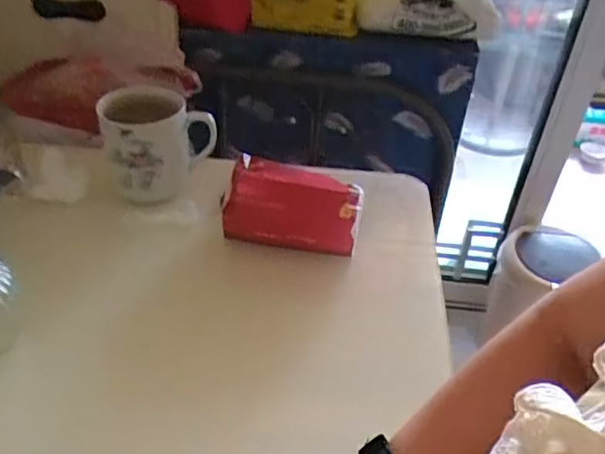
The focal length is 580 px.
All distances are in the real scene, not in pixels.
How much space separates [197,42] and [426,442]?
94.3 cm

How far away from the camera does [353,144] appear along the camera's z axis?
1.210 meters

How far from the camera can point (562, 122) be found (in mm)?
1170

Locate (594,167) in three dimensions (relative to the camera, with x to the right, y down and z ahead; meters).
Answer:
(1.078, -0.218, 2.127)

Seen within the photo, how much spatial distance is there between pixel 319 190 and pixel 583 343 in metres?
0.364

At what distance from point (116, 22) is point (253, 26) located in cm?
24.6

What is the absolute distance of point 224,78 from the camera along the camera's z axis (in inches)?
46.23

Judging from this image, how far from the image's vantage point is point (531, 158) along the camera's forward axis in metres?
1.209

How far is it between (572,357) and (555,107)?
923 mm

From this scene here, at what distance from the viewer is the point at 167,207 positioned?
739mm

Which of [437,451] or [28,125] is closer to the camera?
[437,451]

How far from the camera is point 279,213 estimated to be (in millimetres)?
658

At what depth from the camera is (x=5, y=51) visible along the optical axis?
1112 mm

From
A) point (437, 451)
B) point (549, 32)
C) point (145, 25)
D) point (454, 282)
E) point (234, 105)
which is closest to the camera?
point (437, 451)

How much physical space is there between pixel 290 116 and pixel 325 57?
197 millimetres

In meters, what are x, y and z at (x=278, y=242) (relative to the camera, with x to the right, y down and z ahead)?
(-0.028, 0.018, 0.683)

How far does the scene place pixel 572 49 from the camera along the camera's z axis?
1.002 metres

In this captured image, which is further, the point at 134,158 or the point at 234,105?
the point at 234,105

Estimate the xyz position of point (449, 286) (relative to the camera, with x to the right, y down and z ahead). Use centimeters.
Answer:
(39.2, 15.8, 153.9)

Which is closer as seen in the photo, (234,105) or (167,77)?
(167,77)

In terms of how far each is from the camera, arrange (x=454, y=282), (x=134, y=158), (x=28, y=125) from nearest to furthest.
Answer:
(x=134, y=158) < (x=28, y=125) < (x=454, y=282)

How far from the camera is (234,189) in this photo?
653 mm

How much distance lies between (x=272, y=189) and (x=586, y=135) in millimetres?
1787
